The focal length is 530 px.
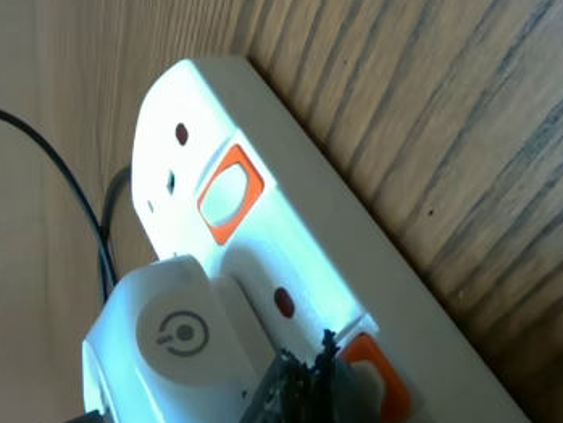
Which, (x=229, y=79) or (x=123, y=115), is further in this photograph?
(x=123, y=115)

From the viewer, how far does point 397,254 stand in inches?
4.36

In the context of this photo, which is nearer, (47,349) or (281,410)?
(281,410)

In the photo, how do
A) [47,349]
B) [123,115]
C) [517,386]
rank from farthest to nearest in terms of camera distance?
1. [47,349]
2. [123,115]
3. [517,386]

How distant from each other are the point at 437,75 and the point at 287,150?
0.042m

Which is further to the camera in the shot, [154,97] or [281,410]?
[154,97]

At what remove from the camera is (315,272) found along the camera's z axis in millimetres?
106

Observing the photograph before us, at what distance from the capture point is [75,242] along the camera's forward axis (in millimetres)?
406

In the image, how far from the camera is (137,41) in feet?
0.703

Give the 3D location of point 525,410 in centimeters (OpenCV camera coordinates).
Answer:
(4.5, 3.7, 9.4)

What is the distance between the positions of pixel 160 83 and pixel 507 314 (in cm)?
10.3

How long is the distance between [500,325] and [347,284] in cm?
2.9

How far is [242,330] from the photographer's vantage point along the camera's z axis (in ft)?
0.354

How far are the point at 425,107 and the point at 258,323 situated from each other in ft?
0.184

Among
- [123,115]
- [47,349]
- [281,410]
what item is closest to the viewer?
[281,410]

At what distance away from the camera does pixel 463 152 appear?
0.303 feet

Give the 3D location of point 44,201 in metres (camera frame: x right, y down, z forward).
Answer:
(-0.212, -0.010, 0.488)

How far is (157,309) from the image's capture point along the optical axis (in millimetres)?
102

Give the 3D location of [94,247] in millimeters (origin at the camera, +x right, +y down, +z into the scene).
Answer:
(-123, 24, 359)

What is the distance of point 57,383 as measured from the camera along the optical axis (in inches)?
26.99

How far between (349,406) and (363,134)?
0.061 m

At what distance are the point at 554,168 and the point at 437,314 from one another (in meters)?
0.038

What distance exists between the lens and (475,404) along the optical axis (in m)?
0.091
